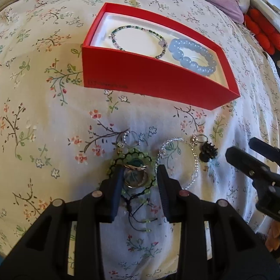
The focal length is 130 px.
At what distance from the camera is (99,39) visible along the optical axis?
0.091 meters

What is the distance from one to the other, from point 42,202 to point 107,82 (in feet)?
0.446

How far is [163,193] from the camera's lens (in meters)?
0.084

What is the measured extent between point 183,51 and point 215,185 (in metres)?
0.183

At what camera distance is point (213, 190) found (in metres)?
0.156

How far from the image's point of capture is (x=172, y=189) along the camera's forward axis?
8.3 cm

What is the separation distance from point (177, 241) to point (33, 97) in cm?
24.1

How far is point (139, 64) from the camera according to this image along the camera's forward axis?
0.092 meters

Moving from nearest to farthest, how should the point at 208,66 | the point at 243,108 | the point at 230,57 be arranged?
the point at 208,66, the point at 243,108, the point at 230,57

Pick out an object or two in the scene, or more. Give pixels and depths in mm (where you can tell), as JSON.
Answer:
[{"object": "small clear bead ring", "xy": [130, 137]}, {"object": "pale blue bead bracelet", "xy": [194, 57]}, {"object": "thin beaded bracelet", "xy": [136, 32]}, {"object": "red box", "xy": [145, 73], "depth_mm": 104}, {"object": "black hair clip", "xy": [207, 151], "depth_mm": 153}, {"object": "clear bead bracelet", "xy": [179, 161]}]

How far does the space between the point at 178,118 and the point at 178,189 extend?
0.093 m

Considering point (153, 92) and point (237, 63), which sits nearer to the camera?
point (153, 92)

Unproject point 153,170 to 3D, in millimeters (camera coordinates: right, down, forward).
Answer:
(14, 32, 137)

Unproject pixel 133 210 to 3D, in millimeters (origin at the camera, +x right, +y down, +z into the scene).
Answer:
(-6, 72, 121)

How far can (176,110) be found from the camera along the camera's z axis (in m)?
0.152

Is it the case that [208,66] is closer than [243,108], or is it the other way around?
[208,66]

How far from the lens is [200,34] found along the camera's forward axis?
0.414ft

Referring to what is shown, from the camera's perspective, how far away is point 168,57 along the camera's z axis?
120 millimetres
